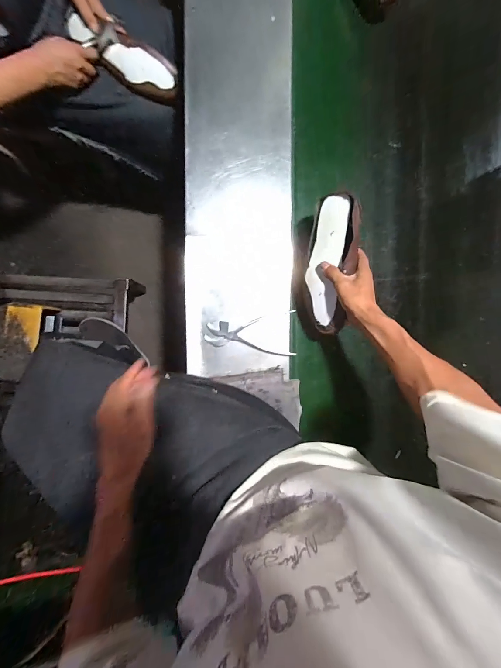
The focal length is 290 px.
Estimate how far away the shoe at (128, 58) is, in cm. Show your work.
Edge pixels: (67, 14), (176, 95)
Actual span across the line of sight ~ 33.7 cm
Apparent span = sqrt((176 - 67)**2 + (95 - 14)**2) = 136 px
Distance = focal length * actual span / apparent span = 290 * 33.7 / 136 = 71.9 cm
